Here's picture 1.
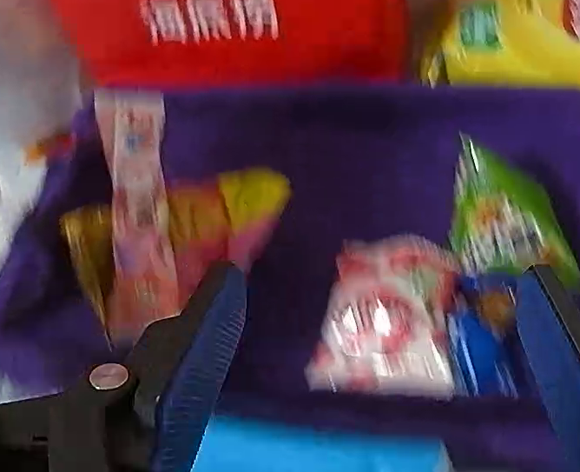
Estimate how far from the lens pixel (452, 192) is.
I'd say 11.5 inches.
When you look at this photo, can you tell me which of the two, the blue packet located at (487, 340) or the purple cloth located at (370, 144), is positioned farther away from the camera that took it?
The farther one is the purple cloth.
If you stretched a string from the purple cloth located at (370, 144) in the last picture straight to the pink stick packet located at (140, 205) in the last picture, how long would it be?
Close to 6.0 inches.
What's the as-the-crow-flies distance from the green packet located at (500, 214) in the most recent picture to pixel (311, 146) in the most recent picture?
Roughly 5.6 inches in a straight line.
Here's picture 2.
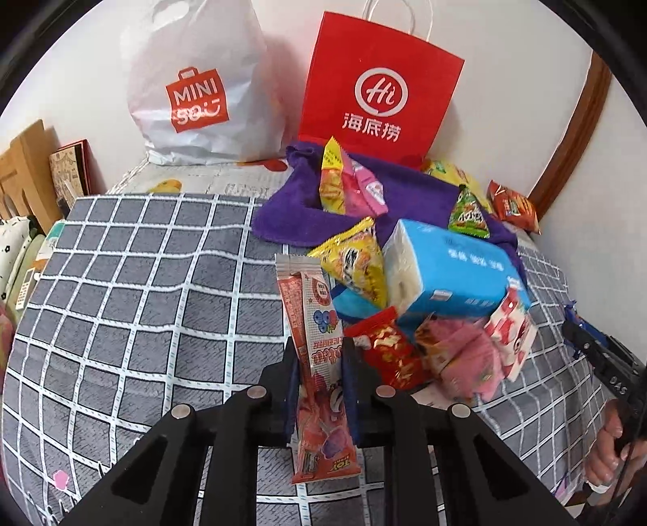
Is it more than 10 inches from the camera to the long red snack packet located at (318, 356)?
No.
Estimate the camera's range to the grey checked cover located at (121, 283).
Somewhere near 6.9 inches.
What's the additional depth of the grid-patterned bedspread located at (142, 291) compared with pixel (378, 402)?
By about 4.0 inches.
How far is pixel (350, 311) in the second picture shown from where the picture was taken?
8.3 inches.
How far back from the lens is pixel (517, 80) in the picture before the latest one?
Pixel (517, 80) in the picture before the latest one sits about 11.5 inches away.
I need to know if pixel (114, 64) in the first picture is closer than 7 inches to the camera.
No.
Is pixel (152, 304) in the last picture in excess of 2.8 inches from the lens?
Yes.
